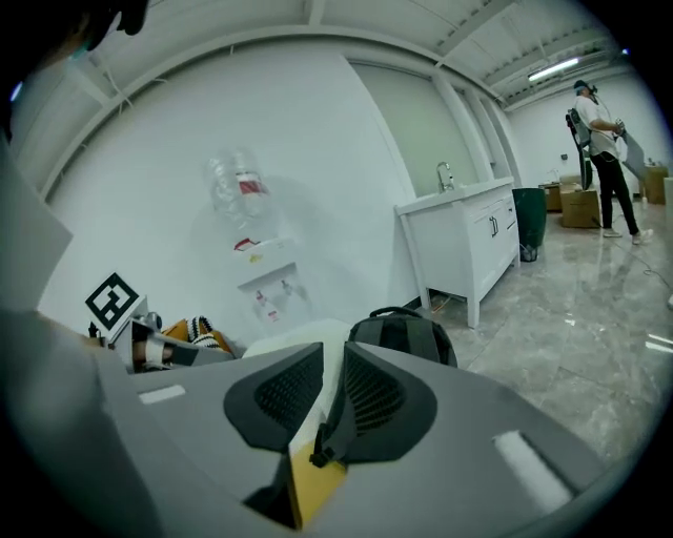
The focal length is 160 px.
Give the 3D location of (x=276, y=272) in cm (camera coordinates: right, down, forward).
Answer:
(-23.1, 1.9, 58.8)

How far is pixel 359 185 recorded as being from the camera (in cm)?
96.4

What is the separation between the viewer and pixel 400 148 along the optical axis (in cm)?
117.1

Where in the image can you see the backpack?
[405, 333]

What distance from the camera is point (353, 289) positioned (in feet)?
3.393

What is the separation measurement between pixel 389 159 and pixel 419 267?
83.5cm

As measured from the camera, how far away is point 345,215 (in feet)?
3.157

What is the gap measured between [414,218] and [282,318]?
96.6 centimetres

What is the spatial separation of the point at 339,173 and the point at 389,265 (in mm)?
706

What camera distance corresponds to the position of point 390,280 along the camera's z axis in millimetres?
1111

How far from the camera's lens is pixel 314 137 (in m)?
0.848

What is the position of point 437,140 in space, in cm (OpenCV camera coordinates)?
(115.7, -145.0, 132.1)

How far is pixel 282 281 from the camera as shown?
602 mm

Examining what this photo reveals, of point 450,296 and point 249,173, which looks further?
point 450,296

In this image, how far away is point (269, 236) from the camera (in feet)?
2.212

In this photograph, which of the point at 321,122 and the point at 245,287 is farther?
the point at 321,122

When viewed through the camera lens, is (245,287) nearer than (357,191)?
Yes

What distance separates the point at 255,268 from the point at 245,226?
0.612 feet
